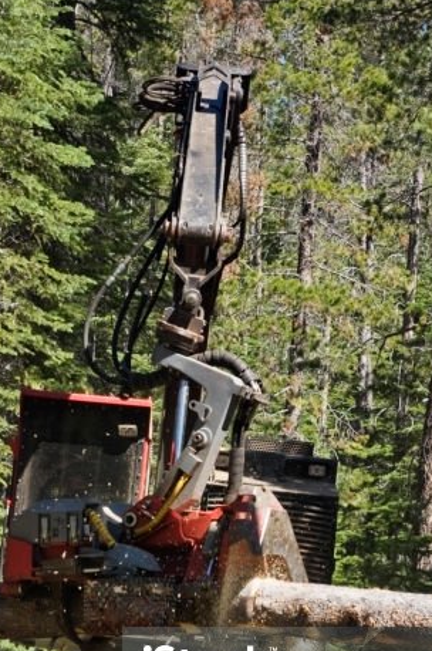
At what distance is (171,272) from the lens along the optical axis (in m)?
11.2

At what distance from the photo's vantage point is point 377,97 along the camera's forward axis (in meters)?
18.3

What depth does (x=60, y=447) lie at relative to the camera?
1330 cm

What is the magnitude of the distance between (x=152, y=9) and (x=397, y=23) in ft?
27.0

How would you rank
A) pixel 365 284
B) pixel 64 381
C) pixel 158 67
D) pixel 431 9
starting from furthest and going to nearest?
1. pixel 158 67
2. pixel 365 284
3. pixel 64 381
4. pixel 431 9

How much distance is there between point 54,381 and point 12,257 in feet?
7.72

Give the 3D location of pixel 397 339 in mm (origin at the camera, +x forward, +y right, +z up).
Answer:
(19125, 2354, -179)

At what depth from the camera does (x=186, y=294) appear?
10.7 metres

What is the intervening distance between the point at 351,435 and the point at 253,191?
27.4 feet

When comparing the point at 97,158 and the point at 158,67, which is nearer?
the point at 97,158

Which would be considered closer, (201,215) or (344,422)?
(201,215)

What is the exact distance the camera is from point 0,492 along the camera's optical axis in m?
20.2

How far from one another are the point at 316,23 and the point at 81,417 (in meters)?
11.9

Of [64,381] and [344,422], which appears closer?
[64,381]

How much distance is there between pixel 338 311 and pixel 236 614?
44.6 ft

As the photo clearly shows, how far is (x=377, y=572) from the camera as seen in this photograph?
26.7m

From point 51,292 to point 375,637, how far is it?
1121cm

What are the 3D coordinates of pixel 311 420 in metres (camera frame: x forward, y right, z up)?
(22.82, 1.49, -1.47)

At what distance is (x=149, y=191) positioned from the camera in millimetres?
23063

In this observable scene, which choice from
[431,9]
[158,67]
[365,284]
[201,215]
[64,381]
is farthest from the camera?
[158,67]

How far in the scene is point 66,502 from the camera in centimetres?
1217

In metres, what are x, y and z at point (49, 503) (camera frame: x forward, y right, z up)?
(12.19, -1.39, -1.49)

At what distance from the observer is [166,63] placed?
30.6 metres
